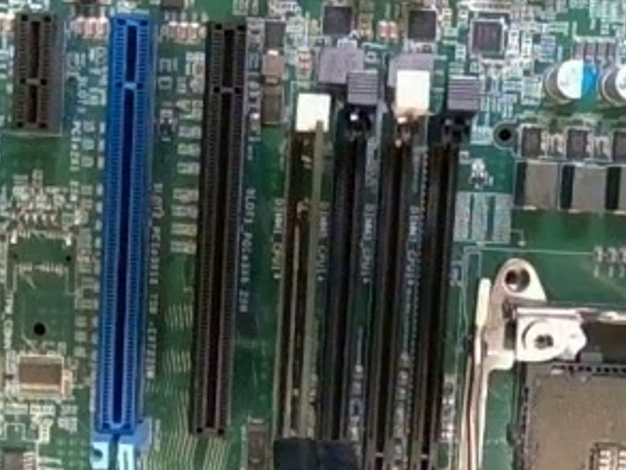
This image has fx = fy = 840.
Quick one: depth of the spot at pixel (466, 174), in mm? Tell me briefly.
The spot at pixel (466, 174) has a depth from the camera of 190 millimetres.

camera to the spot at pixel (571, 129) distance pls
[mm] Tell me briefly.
The distance between the lens and the spot at pixel (571, 129) is 191 millimetres.

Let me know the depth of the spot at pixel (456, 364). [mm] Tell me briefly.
Relative to the camera, the spot at pixel (456, 364) sits at a depth of 193 millimetres.

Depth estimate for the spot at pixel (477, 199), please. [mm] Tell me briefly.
The distance from the camera to the spot at pixel (477, 199) is 191 millimetres.

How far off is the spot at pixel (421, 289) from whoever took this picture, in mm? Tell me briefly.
Along the camera's viewing axis, the spot at pixel (421, 289) is 189 millimetres out.

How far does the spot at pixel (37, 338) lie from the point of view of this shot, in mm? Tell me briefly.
From the lens, the spot at pixel (37, 338) is about 185 millimetres away.

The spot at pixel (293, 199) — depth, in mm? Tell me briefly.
The spot at pixel (293, 199) has a depth from the camera of 186 millimetres.

